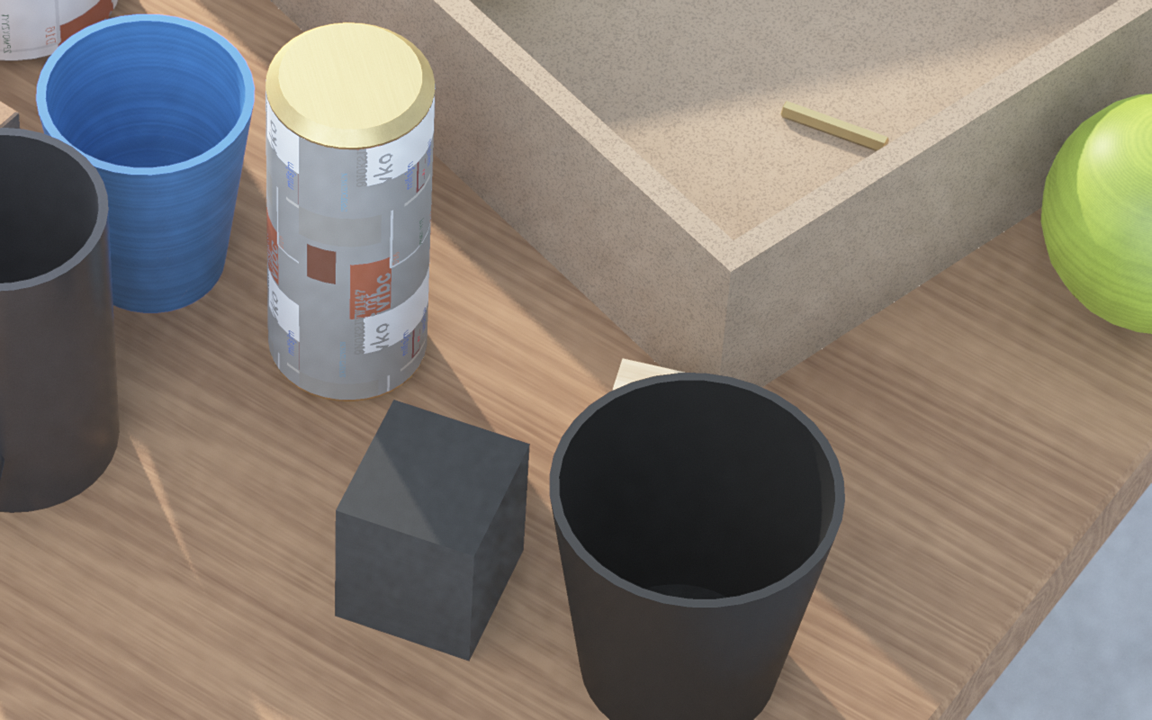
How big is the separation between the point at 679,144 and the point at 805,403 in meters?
0.12

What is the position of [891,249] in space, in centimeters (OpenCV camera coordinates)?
(10.5, -3.7, 157.2)

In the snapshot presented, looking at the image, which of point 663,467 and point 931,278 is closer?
point 663,467

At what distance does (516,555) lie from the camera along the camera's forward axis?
151.7cm

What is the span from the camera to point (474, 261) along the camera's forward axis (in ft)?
5.26

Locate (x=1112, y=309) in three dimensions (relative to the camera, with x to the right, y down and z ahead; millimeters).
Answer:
(178, -17, 1563)

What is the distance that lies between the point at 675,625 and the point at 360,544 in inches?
4.58

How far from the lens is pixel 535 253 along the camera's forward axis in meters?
1.61

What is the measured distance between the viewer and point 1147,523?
8.919 feet

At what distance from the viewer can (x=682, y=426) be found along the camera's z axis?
146.8 centimetres

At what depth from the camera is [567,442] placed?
1.44m

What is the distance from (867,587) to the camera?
152.2cm

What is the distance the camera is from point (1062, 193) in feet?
5.12

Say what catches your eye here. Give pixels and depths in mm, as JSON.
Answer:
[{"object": "block", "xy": [430, 529], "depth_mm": 1459}, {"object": "cup", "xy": [690, 530], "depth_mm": 1498}]

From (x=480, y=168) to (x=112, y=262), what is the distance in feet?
0.44

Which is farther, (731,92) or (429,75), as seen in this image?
(731,92)

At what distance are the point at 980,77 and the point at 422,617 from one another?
12.44 inches

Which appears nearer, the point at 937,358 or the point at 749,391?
the point at 749,391
